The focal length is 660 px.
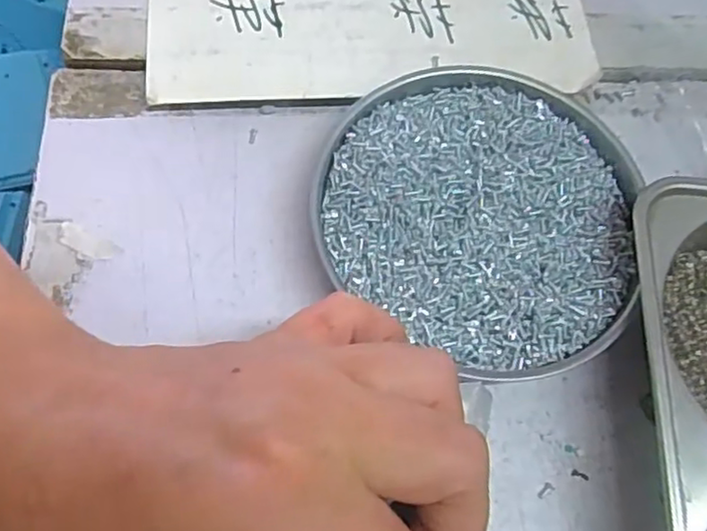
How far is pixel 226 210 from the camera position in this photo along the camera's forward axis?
286 millimetres

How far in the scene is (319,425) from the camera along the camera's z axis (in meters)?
0.153

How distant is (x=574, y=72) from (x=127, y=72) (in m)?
0.211

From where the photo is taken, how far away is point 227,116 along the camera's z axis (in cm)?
30.5

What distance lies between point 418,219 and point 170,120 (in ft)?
0.403

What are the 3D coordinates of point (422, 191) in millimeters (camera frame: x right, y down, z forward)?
(29, -31, 276)

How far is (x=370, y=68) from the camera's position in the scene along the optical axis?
0.305 m

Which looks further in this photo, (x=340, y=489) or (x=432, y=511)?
(x=432, y=511)

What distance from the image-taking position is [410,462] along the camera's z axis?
0.163 m

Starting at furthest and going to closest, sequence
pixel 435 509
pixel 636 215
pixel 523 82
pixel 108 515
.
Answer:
pixel 523 82, pixel 636 215, pixel 435 509, pixel 108 515

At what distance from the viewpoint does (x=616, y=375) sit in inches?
10.60

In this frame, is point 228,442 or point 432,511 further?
point 432,511

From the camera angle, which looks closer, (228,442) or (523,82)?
(228,442)

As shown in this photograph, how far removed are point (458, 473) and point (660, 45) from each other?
0.862 feet

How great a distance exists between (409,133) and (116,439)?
0.591 feet

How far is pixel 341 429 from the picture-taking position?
0.512ft

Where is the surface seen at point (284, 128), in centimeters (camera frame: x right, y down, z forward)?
(-3.1, -6.2, 30.2)

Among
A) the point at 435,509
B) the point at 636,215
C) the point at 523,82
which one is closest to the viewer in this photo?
the point at 435,509

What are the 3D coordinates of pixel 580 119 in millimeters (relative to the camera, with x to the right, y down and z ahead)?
(100, -64, 292)

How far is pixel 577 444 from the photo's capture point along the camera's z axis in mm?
261

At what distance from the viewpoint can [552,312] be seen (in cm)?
25.8

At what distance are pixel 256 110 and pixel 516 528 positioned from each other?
0.208 metres

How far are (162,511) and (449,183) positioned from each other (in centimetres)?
18.4
